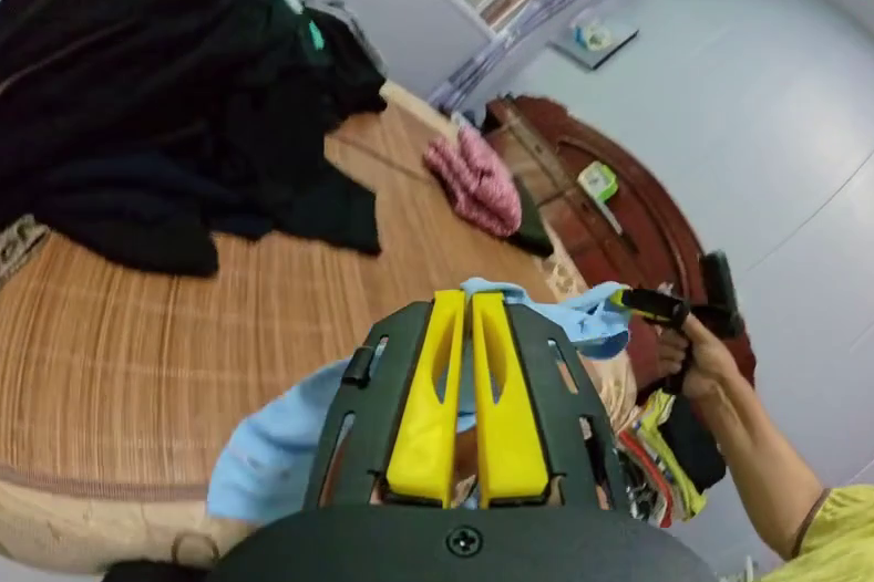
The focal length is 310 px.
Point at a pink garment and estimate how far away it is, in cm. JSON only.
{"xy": [476, 179], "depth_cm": 83.4}
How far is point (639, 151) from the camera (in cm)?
139.7
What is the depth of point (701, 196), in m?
1.180
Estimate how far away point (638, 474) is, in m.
0.817
